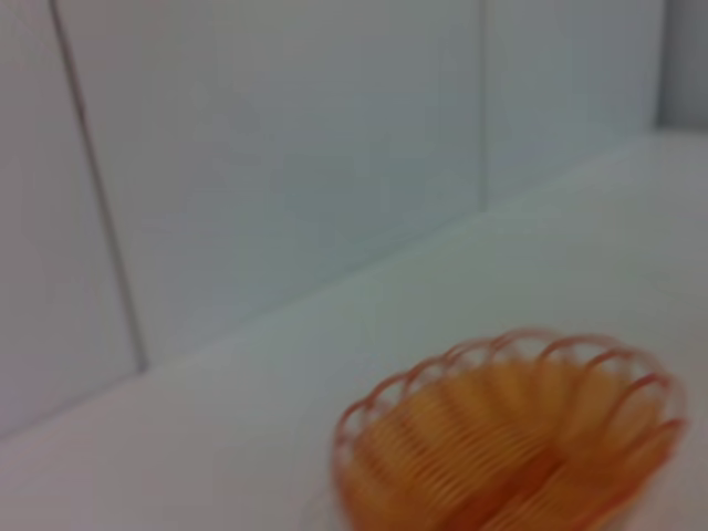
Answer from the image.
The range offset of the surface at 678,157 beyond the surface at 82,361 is 35.0 centimeters.
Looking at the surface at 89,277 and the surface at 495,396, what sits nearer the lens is the surface at 495,396.
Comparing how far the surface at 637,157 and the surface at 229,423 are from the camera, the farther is the surface at 637,157.
